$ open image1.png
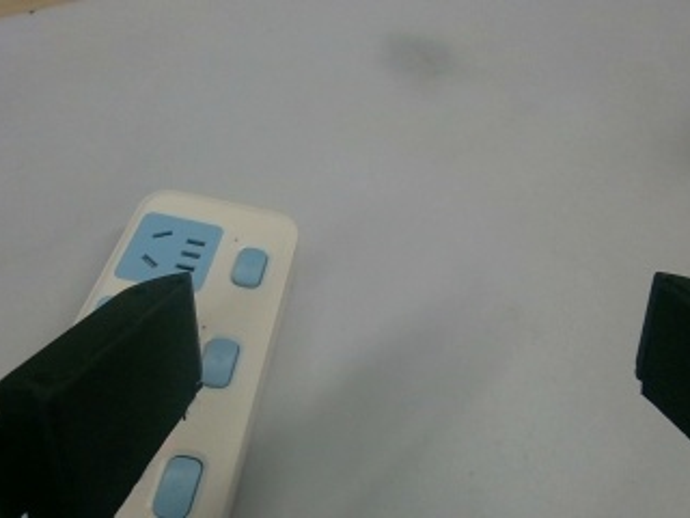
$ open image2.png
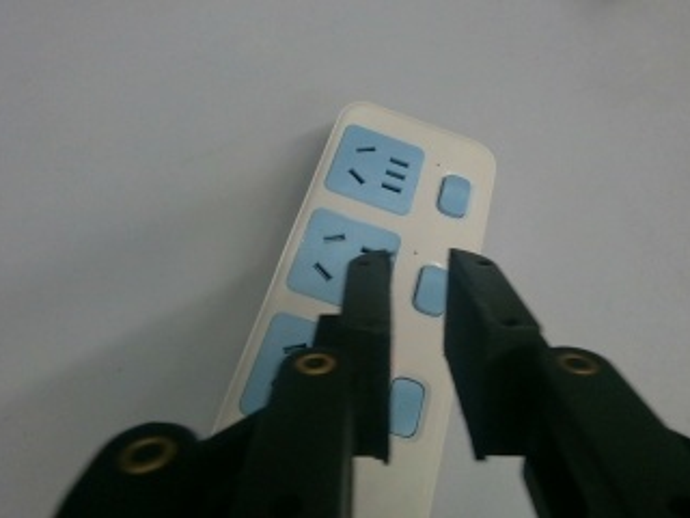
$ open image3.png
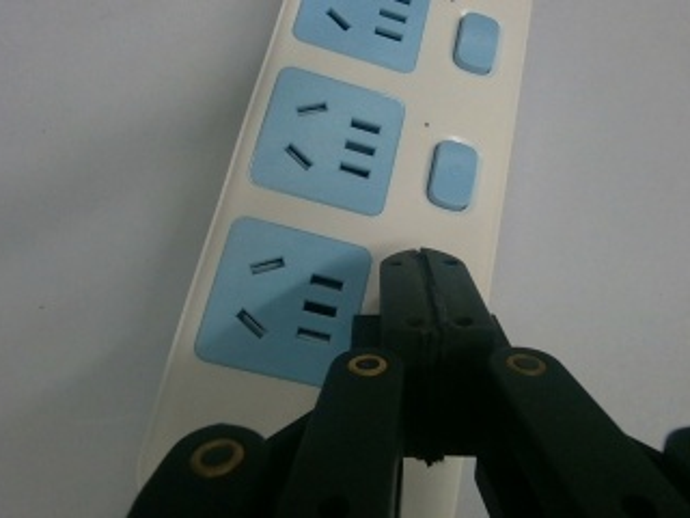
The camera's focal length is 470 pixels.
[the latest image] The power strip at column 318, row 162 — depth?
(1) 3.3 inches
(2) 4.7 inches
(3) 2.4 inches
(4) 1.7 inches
2
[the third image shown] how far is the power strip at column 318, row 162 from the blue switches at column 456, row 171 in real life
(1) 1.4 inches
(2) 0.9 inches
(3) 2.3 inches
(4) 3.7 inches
1
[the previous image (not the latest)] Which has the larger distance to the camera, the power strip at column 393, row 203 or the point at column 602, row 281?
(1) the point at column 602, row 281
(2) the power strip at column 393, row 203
1
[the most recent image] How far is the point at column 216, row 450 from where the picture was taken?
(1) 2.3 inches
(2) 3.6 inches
1
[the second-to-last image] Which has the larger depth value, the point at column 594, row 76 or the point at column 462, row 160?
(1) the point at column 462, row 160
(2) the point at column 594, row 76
2
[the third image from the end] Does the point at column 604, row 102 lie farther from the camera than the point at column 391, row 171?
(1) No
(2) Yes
2
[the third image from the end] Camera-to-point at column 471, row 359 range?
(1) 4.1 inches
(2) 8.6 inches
2
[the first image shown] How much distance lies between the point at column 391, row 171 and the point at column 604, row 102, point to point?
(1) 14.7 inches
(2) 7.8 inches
2
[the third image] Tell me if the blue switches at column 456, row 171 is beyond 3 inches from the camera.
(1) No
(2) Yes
2
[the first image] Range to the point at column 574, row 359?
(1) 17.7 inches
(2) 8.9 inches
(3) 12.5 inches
2
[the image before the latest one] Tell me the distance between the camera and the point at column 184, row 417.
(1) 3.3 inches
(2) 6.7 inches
2
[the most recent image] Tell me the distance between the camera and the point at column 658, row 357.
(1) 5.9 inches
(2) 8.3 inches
1
